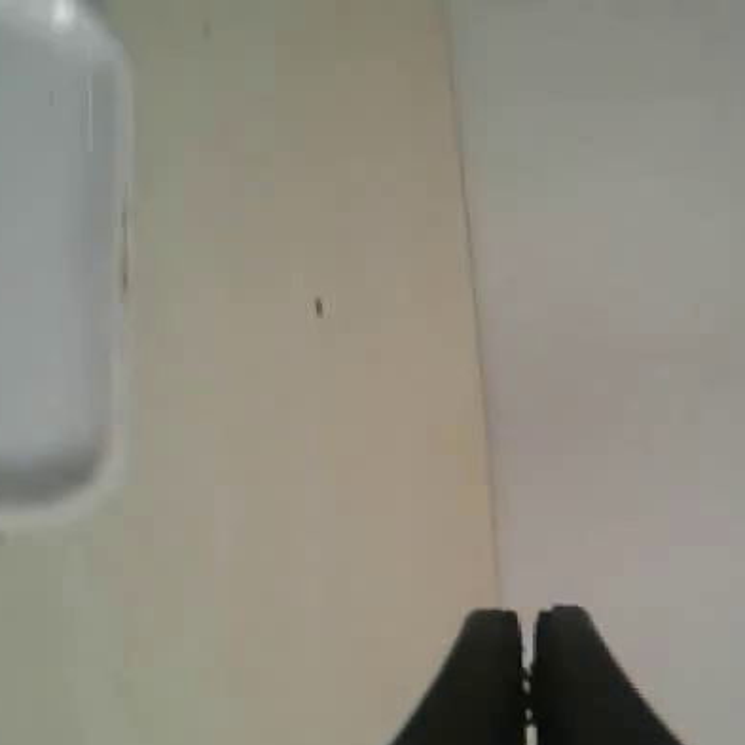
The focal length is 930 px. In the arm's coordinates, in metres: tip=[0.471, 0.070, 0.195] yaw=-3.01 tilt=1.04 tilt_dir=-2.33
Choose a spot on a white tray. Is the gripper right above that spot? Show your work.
White tray: pixel (18, 80)
Where the gripper would land: left of the picture
Error right in the picture ~ 0.031 m
Error up in the picture ~ 0.181 m
Picture right, in the arm's axes = (cos(yaw), sin(yaw)) = (cos(-3.01), sin(-3.01)) = (-0.991, -0.131)
Picture up, in the arm's axes = (-sin(yaw), cos(yaw)) = (0.131, -0.991)
Move = error right * picture right + error up * picture up = 0.031 * (-0.991, -0.131) + 0.181 * (0.131, -0.991) = (-0.007, -0.183) m
Target = tip + move = (0.471, 0.070) + (-0.007, -0.183) = (0.464, -0.113) m
Length of the move = sqrt((-0.007)**2 + (-0.183)**2) = 0.183 m
Lined up (within 0.02 m)? 0.183 >= 0.02, so no
